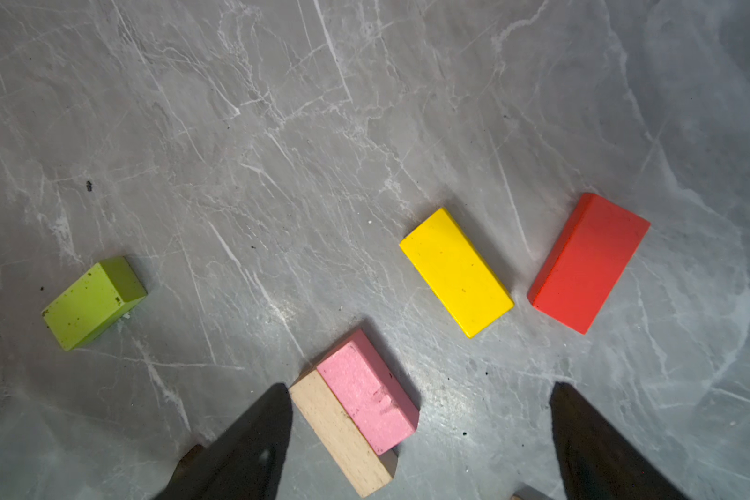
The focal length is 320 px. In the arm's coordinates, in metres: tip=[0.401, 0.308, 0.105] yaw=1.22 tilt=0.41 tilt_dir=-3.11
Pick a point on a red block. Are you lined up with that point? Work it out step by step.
Red block: pixel (604, 233)
Spot straight below the gripper: (439, 308)
Gap right in the image ≈ 0.079 m
Gap up in the image ≈ 0.040 m
Image right, in the arm's axes = (cos(yaw), sin(yaw)) = (cos(1.22), sin(1.22)) = (0.344, 0.939)
Image up, in the arm's axes = (-sin(yaw), cos(yaw)) = (-0.939, 0.344)
Move = gap right · image right + gap up · image up = 0.079 · (0.344, 0.939) + 0.040 · (-0.939, 0.344) = (-0.010, 0.088) m
New position = tip + move = (0.401, 0.308) + (-0.010, 0.088) = (0.391, 0.396) m
Distance to move = √((-0.010)² + 0.088²) = 0.089 m
Lined up (within 0.02 m)? 0.089 ≥ 0.02, so no
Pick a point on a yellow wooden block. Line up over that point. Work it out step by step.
Yellow wooden block: pixel (460, 278)
Spot straight below the gripper: (439, 308)
Gap right in the image ≈ 0.010 m
Gap up in the image ≈ 0.016 m
Image right, in the arm's axes = (cos(yaw), sin(yaw)) = (cos(1.22), sin(1.22)) = (0.344, 0.939)
Image up, in the arm's axes = (-sin(yaw), cos(yaw)) = (-0.939, 0.344)
Move = gap right · image right + gap up · image up = 0.010 · (0.344, 0.939) + 0.016 · (-0.939, 0.344) = (-0.012, 0.015) m
New position = tip + move = (0.401, 0.308) + (-0.012, 0.015) = (0.389, 0.323) m
Distance to move = √((-0.012)² + 0.015²) = 0.019 m
Already lined up (within 0.02 m)? 0.019 < 0.02, so yes
